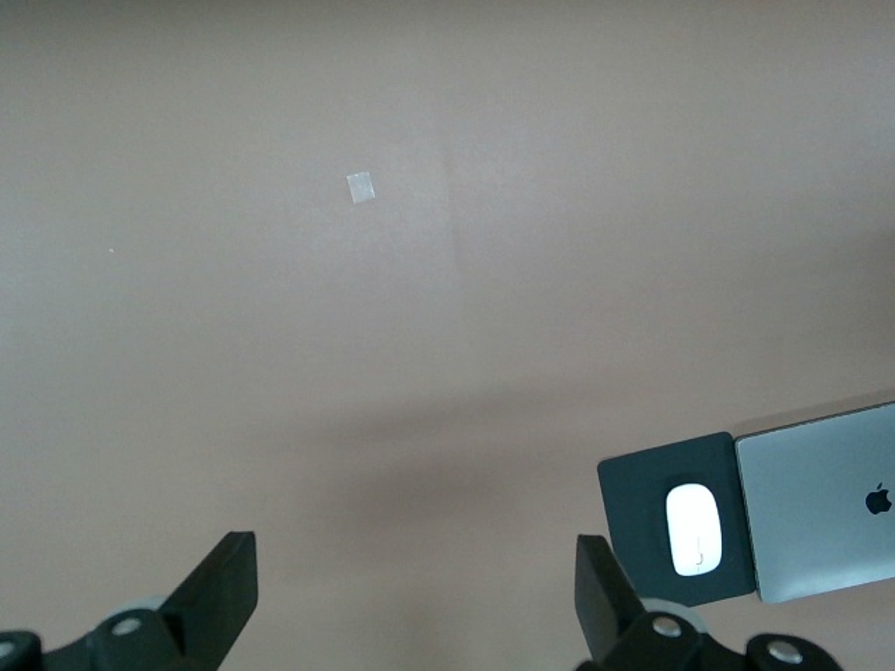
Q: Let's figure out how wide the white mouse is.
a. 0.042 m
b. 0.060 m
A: b
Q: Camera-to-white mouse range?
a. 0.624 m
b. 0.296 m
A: a
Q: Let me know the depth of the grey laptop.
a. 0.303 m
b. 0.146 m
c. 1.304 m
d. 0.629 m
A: d
